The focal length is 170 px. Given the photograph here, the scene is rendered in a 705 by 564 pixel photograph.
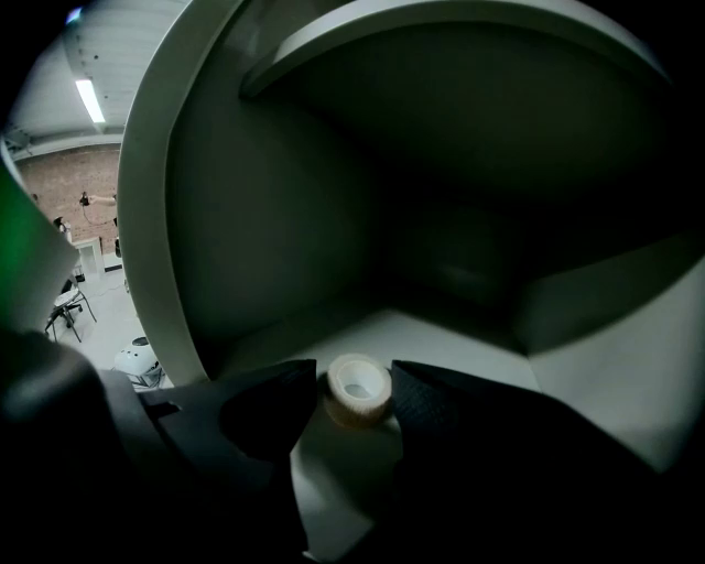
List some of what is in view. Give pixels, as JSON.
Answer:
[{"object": "cream tape roll", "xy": [358, 396]}]

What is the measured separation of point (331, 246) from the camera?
0.676ft

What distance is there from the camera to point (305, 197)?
146 millimetres

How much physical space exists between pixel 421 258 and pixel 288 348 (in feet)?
1.074

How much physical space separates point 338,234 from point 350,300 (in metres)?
0.099

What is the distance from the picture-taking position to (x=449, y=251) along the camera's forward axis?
32.3 cm

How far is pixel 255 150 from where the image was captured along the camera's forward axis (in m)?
0.089

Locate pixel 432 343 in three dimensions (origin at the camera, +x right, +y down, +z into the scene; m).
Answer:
(0.092, 0.072, 0.174)

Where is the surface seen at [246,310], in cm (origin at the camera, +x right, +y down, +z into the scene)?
(-9.2, 2.6, 12.9)

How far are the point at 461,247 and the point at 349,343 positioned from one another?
305mm

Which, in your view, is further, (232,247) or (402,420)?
(232,247)

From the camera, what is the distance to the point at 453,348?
0.167 metres

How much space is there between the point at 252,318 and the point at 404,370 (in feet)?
0.435

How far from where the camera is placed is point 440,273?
344mm

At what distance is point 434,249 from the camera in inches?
13.35

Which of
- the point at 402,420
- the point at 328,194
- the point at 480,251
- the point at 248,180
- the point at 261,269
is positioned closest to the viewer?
the point at 402,420

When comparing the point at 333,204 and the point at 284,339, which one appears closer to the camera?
the point at 284,339

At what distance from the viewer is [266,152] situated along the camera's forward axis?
96mm
